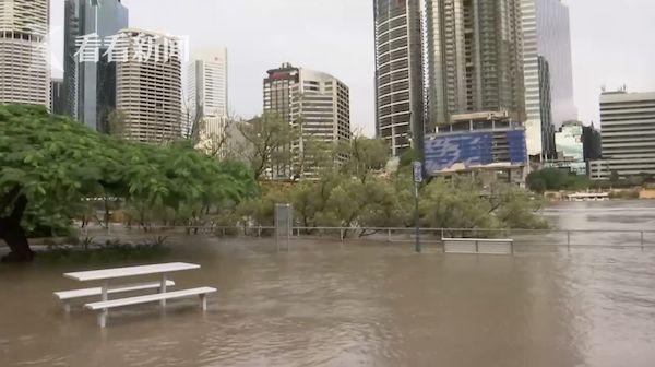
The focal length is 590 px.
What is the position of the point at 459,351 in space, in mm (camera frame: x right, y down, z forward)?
(1512, 1927, 6793)

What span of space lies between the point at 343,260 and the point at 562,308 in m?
8.62

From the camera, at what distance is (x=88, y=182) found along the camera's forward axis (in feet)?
50.8

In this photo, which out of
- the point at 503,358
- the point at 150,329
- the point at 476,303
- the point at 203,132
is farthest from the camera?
the point at 203,132

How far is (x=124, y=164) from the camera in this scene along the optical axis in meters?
16.5

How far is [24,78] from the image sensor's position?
129 ft

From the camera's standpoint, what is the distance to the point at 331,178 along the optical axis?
28.3 m

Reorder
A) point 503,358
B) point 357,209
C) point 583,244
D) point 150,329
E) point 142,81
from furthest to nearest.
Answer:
point 142,81 > point 357,209 > point 583,244 > point 150,329 > point 503,358

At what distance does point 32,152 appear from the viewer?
15.0 metres

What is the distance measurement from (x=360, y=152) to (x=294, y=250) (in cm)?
1331

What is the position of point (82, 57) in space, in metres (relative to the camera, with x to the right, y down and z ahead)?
(-19.17, -9.86, 46.22)

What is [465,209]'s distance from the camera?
26.2m

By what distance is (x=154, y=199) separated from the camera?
648 inches

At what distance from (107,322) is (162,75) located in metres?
41.9

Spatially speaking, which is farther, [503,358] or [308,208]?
[308,208]

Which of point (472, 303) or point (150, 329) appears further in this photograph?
point (472, 303)

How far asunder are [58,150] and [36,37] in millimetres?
29969

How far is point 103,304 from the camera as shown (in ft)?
27.2

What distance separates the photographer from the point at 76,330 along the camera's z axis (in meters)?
8.19

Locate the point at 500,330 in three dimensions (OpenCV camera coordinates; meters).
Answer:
(2.28, 1.94, 7.79)

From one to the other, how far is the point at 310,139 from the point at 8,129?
20.4 metres

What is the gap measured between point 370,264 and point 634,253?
26.6ft

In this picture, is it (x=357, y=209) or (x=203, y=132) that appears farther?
(x=203, y=132)
